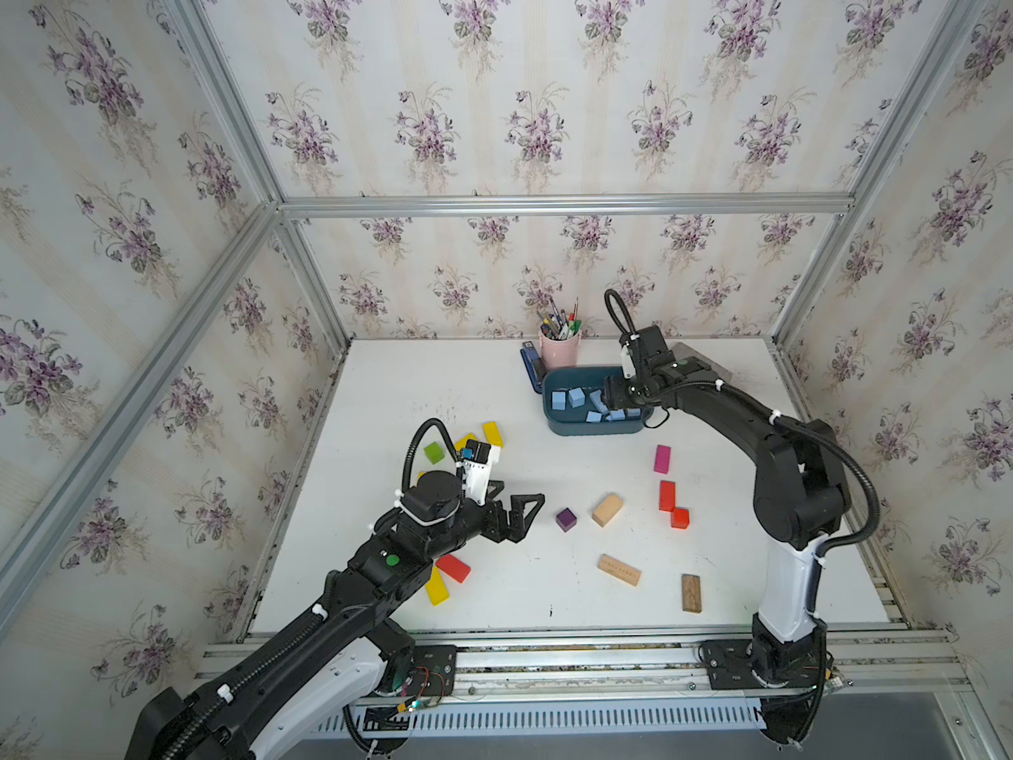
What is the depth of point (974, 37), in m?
0.73
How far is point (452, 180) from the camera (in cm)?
94.9
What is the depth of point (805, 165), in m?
0.94
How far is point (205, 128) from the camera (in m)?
0.77
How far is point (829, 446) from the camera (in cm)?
53.5
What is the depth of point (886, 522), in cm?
92.0
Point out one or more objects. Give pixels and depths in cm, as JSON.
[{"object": "pink pen cup", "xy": [554, 354], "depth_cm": 113.2}, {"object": "stamped wood long block", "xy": [609, 565], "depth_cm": 84.4}, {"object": "purple cube block", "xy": [565, 519], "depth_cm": 89.0}, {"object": "red square block", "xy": [680, 517], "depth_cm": 90.2}, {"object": "dark brown wood block", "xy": [691, 584], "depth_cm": 82.6}, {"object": "red long block", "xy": [666, 487], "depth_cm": 95.9}]
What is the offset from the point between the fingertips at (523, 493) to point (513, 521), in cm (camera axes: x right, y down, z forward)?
-0.8, 1.8, -9.9
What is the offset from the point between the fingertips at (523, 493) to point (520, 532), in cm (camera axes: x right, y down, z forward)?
0.1, 3.5, -9.7
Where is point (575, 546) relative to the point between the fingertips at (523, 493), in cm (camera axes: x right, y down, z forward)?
9.2, 12.8, 11.1
